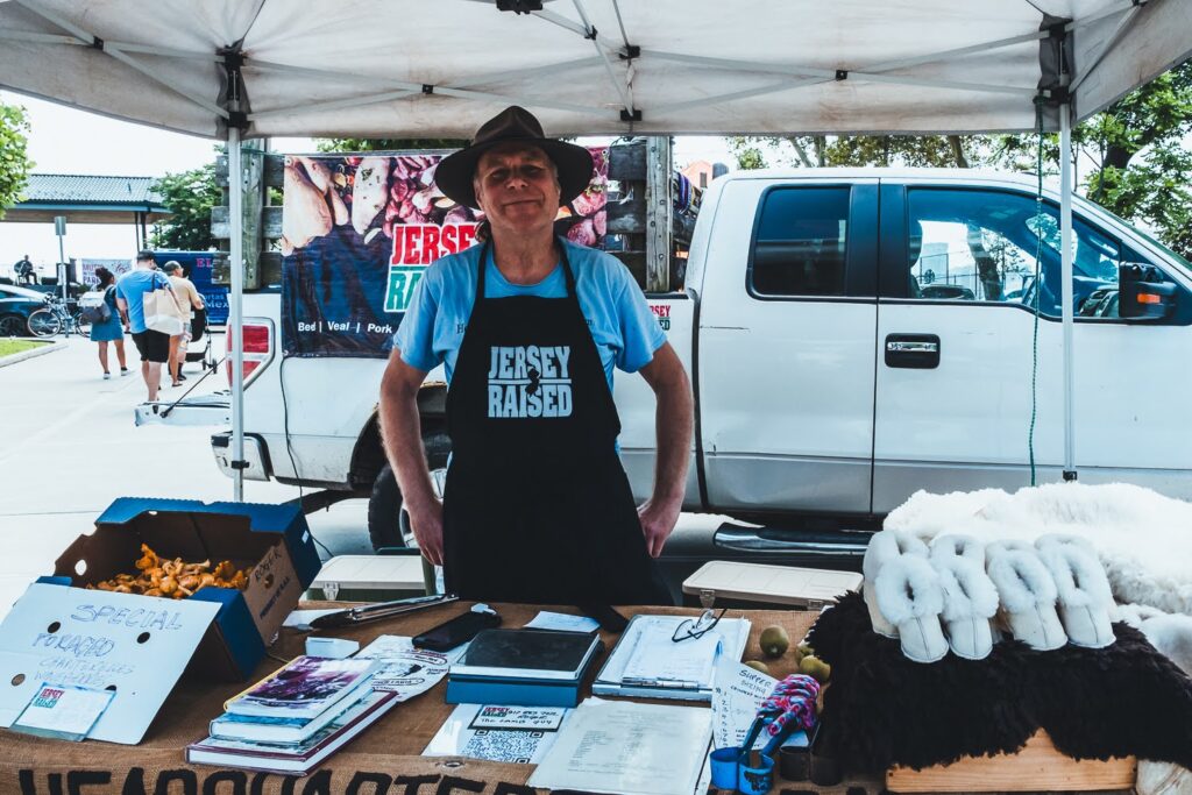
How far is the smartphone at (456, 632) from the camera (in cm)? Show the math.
Opposite edges: (421, 650), (496, 612)
Real size across the line of sight ≈ 17.4 cm
Size in the image = √((496 - 421)² + (650 - 612)²) = 84 px
Focal length ≈ 990 px
Depth = focal length · real size / size in the image = 990 · 17.4 / 84 = 205.1 cm
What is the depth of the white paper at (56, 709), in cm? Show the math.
Opposite edges: (9, 728), (115, 693)
Real size across the line of sight ≈ 18.6 cm
Size in the image = √((115 - 9)² + (728 - 693)²) = 112 px
Depth = focal length · real size / size in the image = 990 · 18.6 / 112 = 164.4 cm
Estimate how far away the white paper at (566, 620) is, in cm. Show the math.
Opposite edges: (531, 619), (599, 627)
Real size across the line of sight ≈ 14.8 cm
Size in the image = √((599 - 531)² + (627 - 619)²) = 68 px
Depth = focal length · real size / size in the image = 990 · 14.8 / 68 = 215.5 cm
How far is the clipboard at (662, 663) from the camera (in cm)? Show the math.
Opposite edges: (592, 692), (751, 622)
Real size across the line of sight ≈ 30.2 cm
Size in the image = √((751 - 592)² + (692 - 622)²) = 174 px
Depth = focal length · real size / size in the image = 990 · 30.2 / 174 = 171.8 cm
